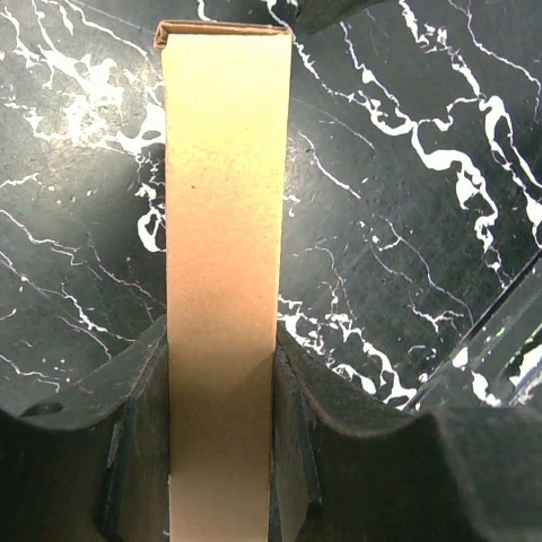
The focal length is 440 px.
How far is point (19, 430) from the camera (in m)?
0.041
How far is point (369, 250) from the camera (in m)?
0.270
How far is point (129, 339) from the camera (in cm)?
24.2
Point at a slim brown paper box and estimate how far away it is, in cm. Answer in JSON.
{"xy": [226, 70], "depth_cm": 10.0}
